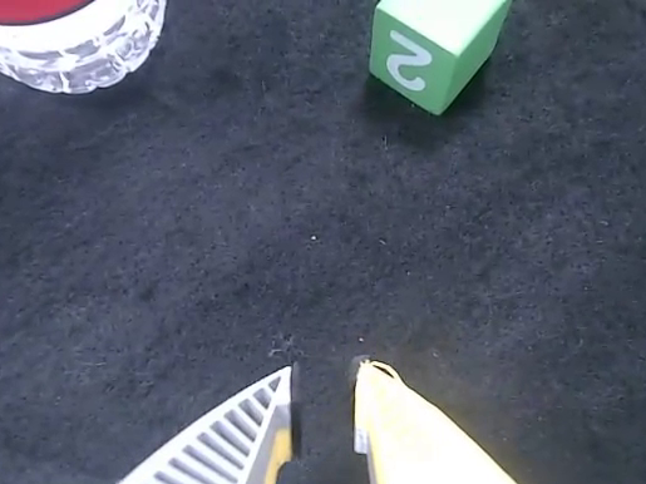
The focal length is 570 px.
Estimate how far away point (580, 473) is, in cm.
14.8
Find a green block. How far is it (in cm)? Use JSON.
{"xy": [432, 44], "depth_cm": 15.0}
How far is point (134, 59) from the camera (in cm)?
17.4
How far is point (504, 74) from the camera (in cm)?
17.7
